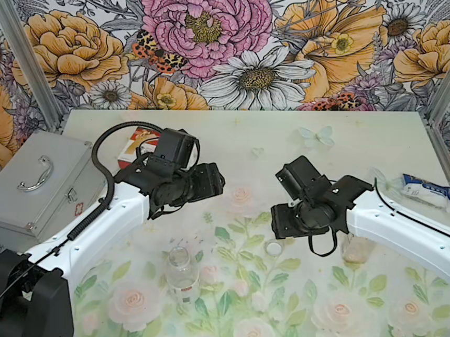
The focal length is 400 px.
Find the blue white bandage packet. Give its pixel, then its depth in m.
(411, 185), 1.041 m
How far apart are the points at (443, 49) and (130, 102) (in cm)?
92.5
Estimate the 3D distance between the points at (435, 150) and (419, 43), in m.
0.315
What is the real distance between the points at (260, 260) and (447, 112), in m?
0.765
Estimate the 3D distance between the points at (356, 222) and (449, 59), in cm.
79.2
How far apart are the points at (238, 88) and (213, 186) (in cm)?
50.2
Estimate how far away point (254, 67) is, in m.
1.145
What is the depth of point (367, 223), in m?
0.571
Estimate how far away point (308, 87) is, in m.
1.199
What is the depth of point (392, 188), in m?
1.073
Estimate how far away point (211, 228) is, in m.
0.992
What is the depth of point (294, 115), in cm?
127.3
